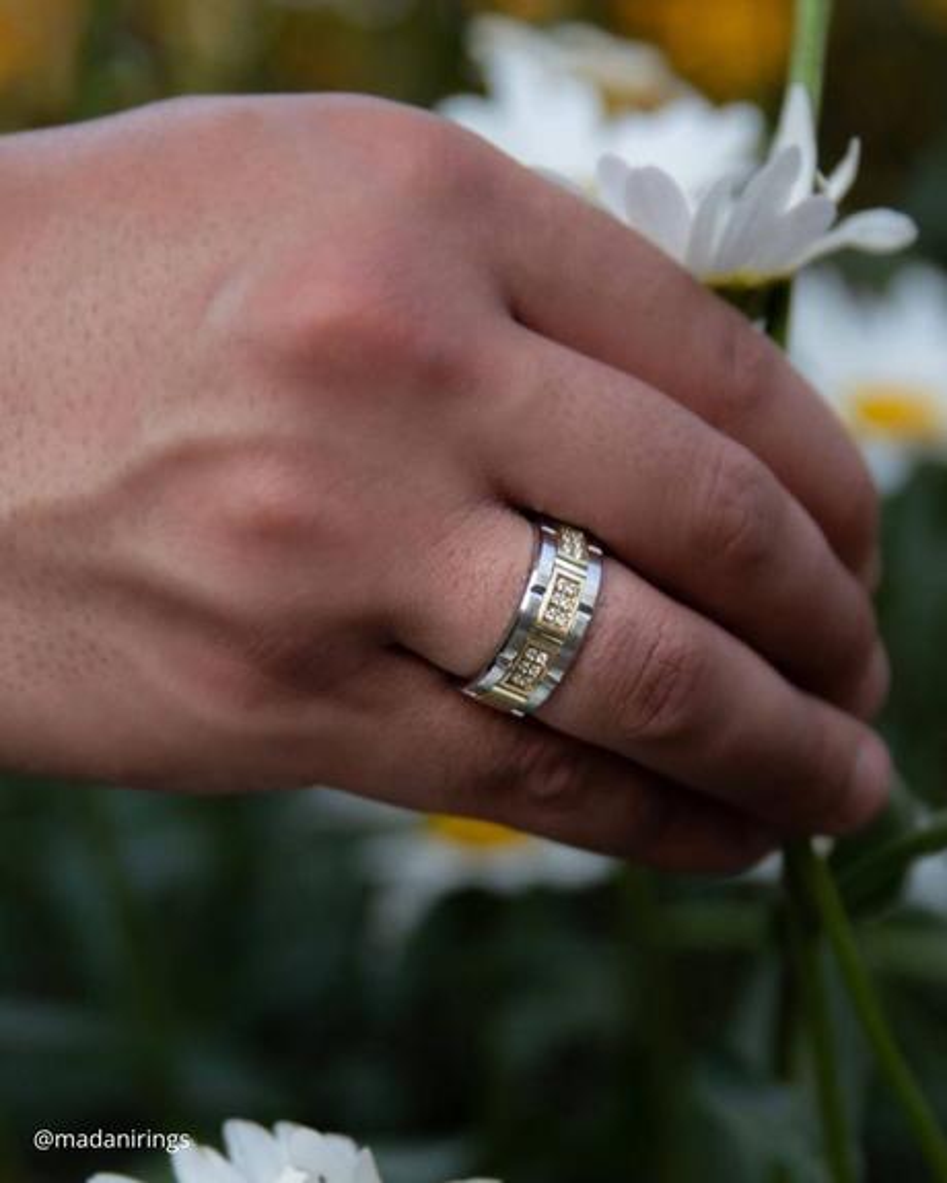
(1) Which is further into the scene, the white blurred flower at (579, 116) or the ring?
Solution: the white blurred flower
(2) closer one? the surface at (225, 852) / the daisy petal at (758, 208)
Solution: the daisy petal at (758, 208)
(3) depth of the surface at (326, 509)
Solution: 32.6 cm
(4) Please tell me the depth of the surface at (73, 924) as seen from the camera.
Solution: 61.4 cm
(5) How far do you reckon the surface at (781, 725) is from the ring at (544, 624)?
Solution: 3.5 cm
